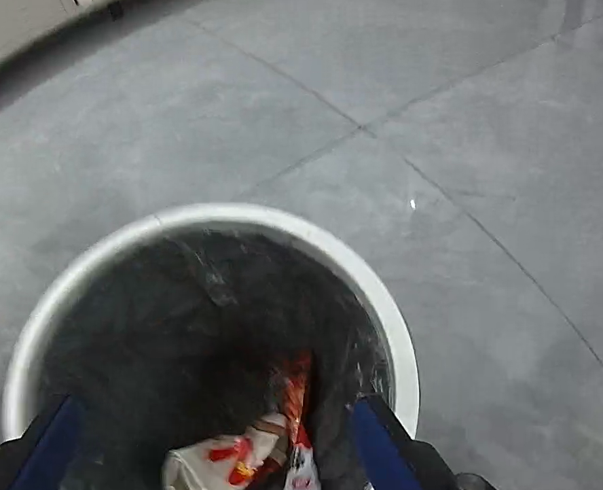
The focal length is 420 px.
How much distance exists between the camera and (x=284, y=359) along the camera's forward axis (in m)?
0.39

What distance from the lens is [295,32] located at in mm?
962

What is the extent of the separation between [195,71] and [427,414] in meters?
0.84

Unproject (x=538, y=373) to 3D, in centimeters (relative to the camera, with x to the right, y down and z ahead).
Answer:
(31.8, 15.2, 46.5)

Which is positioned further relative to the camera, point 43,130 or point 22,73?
point 22,73

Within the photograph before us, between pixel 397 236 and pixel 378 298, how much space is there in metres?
0.36

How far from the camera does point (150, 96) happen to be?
2.784 ft

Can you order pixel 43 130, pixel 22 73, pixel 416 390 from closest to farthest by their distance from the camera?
pixel 416 390
pixel 43 130
pixel 22 73

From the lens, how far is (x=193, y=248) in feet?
0.94

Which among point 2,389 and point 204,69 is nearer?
point 2,389

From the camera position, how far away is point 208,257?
0.964 feet

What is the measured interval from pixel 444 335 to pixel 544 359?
0.15 m

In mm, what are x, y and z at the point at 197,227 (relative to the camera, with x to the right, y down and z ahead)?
(-71, -12, 279)

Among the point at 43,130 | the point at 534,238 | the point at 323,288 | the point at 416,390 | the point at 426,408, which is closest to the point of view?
the point at 416,390

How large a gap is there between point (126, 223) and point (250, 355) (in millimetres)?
364

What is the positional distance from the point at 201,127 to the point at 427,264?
0.48 metres

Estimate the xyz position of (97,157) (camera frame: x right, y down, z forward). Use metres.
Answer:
(-0.394, -0.183, 0.745)

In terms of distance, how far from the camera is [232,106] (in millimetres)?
793

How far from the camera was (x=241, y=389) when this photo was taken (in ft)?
1.34

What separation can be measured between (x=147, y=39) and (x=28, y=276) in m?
0.79

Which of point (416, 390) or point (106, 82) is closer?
point (416, 390)

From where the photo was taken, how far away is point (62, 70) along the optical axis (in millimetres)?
1008

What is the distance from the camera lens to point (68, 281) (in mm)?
257
